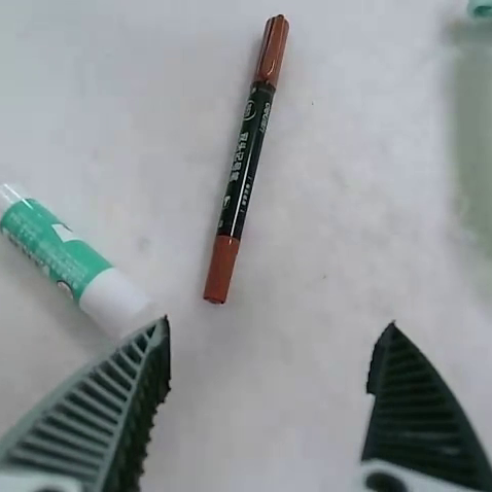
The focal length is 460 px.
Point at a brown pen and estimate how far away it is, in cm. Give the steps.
Pixel: (245, 164)
Edge pixels: (234, 155), (259, 161)
Span in pixels = √((259 - 234)² + (161 - 155)²) = 26 px
Actual span ≈ 1.0 cm
Depth = focal length × actual span / span in pixels = 460 × 1.0 / 26 = 17.7 cm
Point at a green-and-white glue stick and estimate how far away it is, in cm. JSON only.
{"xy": [63, 265], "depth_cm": 16.8}
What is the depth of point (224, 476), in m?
0.150
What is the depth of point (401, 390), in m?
0.098
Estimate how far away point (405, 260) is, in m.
0.173
